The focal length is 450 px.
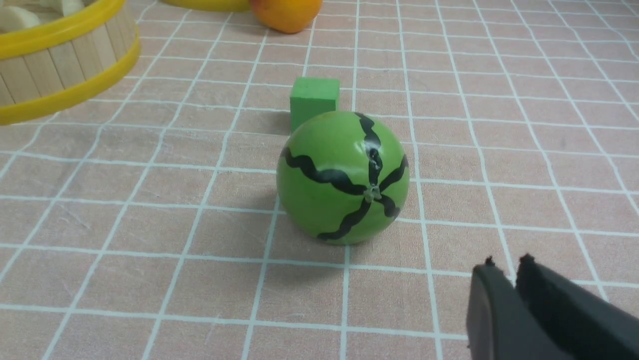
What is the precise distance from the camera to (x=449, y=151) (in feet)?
1.155

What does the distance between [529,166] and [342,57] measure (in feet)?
0.712

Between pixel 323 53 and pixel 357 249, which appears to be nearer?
pixel 357 249

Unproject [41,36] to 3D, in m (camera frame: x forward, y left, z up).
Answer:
(0.344, 0.218, 0.115)

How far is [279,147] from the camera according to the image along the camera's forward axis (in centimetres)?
34.7

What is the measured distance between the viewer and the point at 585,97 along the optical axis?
41.3cm

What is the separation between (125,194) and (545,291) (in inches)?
11.15

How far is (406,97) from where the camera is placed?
0.408m

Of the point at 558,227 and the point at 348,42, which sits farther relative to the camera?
the point at 348,42

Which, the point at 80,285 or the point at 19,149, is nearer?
the point at 80,285

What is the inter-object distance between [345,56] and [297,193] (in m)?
0.265

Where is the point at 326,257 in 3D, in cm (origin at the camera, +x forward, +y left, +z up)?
(27.3, 0.1, -4.2)

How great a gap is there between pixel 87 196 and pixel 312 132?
173mm

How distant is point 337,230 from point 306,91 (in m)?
0.141

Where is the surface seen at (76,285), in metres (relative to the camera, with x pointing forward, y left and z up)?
(0.256, 0.142, -0.054)

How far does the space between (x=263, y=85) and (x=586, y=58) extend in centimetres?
33.2

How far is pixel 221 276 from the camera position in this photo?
0.262 m

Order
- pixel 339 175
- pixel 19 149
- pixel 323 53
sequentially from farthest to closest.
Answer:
pixel 323 53
pixel 19 149
pixel 339 175

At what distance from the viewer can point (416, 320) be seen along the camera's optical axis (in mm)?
243

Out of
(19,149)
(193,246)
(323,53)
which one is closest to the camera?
(193,246)

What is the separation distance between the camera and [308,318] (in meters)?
0.243

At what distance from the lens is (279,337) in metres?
0.235

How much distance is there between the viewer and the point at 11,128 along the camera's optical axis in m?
0.360
